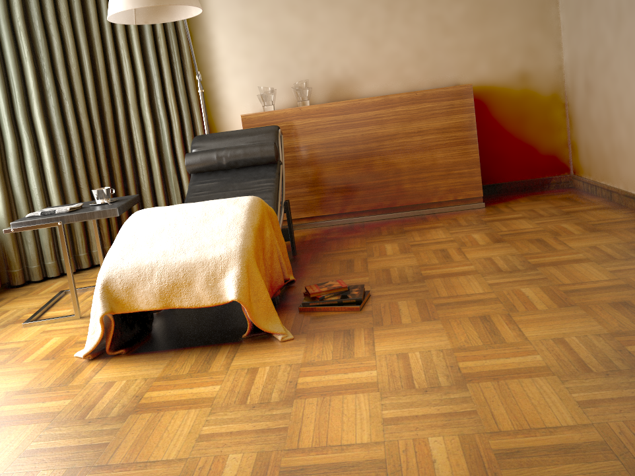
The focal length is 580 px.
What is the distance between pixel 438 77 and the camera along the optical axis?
4.46 meters

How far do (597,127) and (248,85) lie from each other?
259 centimetres

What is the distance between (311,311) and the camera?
258 cm

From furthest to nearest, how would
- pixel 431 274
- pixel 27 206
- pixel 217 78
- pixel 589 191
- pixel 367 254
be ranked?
pixel 217 78 → pixel 589 191 → pixel 27 206 → pixel 367 254 → pixel 431 274

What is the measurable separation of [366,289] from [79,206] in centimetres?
152

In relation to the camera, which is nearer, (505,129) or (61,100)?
(61,100)

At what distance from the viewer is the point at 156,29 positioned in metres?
4.16

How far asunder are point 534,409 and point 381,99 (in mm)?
2885

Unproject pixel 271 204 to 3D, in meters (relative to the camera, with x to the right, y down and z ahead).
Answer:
(-0.26, -0.19, 3.29)

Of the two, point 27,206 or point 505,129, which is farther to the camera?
point 505,129

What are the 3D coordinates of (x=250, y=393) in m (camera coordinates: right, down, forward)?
(-0.21, 0.49, 1.91)

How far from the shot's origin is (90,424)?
1.86 meters

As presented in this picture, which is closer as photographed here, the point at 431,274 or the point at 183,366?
the point at 183,366

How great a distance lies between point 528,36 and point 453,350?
324 centimetres

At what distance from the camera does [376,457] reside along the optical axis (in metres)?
1.50

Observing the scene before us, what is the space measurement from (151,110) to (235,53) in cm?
82

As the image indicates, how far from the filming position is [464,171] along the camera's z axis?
4.18 metres

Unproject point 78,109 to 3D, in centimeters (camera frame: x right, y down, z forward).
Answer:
(-161, -86, 385)

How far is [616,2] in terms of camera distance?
340 centimetres

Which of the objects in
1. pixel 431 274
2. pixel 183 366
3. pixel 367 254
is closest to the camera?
pixel 183 366

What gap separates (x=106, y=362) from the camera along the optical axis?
91.4 inches

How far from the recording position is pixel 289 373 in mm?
2016

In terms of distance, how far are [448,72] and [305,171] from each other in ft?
4.51
